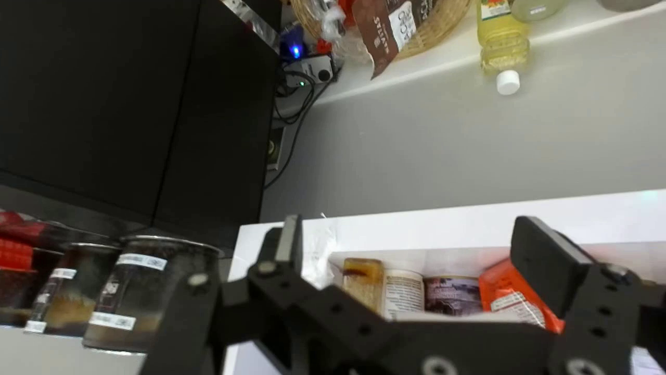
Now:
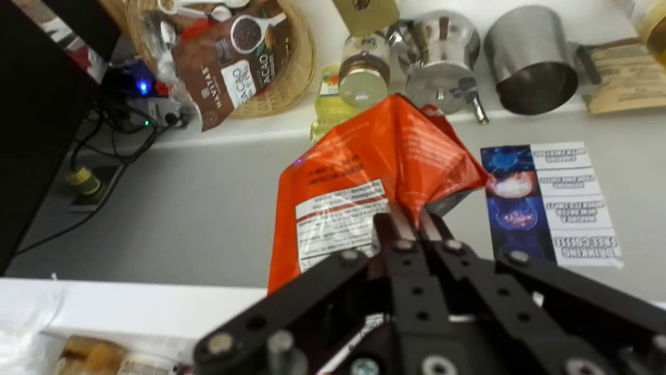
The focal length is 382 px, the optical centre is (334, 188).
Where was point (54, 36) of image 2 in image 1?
[246, 18]
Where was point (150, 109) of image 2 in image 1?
[304, 70]
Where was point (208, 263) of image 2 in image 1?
[396, 199]
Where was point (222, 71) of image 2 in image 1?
[390, 16]
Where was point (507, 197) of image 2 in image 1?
out of view
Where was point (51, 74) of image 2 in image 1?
[251, 52]
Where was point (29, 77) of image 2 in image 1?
[240, 58]
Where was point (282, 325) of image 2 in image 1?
on the gripper
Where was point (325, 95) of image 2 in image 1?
[489, 17]
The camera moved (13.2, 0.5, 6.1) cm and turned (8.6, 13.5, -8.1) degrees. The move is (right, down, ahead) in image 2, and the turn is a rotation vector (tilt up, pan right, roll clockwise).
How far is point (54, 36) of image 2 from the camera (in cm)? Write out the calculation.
Match in image 1: (246, 18)
Lens distortion: small
With the camera's turn undone = (246, 18) rotated by (-8.6, -13.5, 8.1) degrees = (175, 56)
Disparity in x = 175 - 54 = 121 px
Pixels from centre = 175 - 334 = -159 px
Depth = (focal length * move right - pixels from centre * move ahead) / disparity = (382 * 13.2 - (-159) * 6.1) / 121 = (5042.4 - (-969.9)) / 121 = 6012.3 / 121 = 49.7 cm
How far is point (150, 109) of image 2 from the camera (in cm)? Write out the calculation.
Match in image 1: (304, 70)
Lens distortion: small
With the camera's turn undone = (304, 70) rotated by (-8.6, -13.5, 8.1) degrees = (226, 118)
Disparity in x = 226 - 150 = 76 px
Pixels from centre = 226 - 334 = -108 px
Depth = (focal length * move right - pixels from centre * move ahead) / disparity = (382 * 13.2 - (-108) * 6.1) / 76 = (5042.4 - (-658.8)) / 76 = 5701.2 / 76 = 75.0 cm
